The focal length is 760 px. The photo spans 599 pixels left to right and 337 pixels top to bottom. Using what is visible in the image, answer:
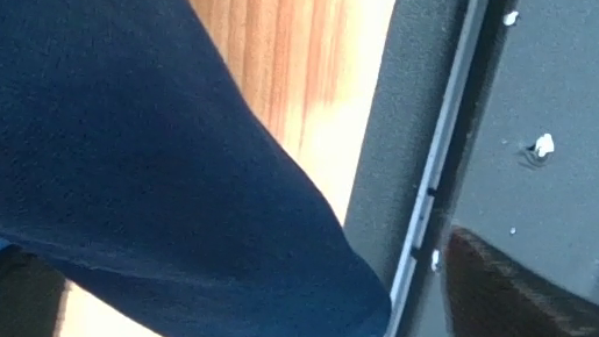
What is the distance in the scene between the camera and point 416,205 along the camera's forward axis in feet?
0.671

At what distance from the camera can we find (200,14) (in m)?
0.165

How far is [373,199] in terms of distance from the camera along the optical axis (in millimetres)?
201

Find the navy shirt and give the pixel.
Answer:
(27, 67)

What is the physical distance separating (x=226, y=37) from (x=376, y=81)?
0.038m

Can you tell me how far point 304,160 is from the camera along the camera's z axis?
0.190 meters

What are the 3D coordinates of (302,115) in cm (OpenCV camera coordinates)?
(0.1, -1.3, 18.3)

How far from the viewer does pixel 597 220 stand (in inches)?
8.36

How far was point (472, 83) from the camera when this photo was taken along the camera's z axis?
0.186m

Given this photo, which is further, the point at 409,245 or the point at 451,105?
the point at 409,245

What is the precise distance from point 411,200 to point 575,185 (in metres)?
0.044

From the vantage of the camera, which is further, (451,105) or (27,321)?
(451,105)

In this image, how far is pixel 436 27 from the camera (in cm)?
17.7

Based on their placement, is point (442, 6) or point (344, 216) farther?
point (344, 216)

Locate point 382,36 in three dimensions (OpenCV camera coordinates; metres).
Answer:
(0.019, -0.031, 0.175)

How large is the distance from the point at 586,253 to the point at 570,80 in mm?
57

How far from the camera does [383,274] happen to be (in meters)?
0.217

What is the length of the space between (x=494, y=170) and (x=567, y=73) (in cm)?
3.0
